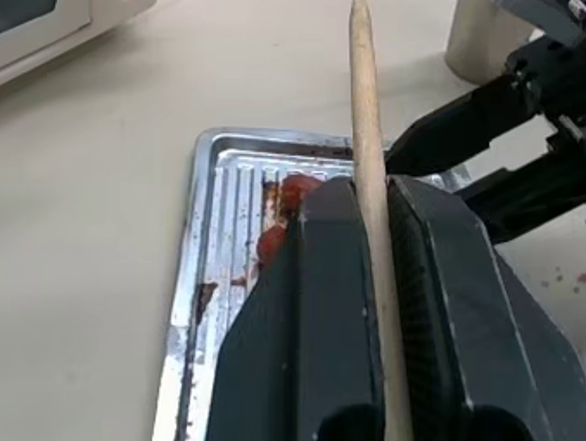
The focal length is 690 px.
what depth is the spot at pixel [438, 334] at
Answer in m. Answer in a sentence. Looking through the camera, the spot at pixel [438, 334] is about 0.066m away.
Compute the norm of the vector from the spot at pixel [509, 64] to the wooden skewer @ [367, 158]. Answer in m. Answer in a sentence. Measured point to point, the spot at pixel [509, 64] and the wooden skewer @ [367, 158] are 0.186m apart.
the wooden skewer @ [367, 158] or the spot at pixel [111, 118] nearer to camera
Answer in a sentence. Looking at the wooden skewer @ [367, 158] and the spot at pixel [111, 118], what sits nearer the lens is the wooden skewer @ [367, 158].
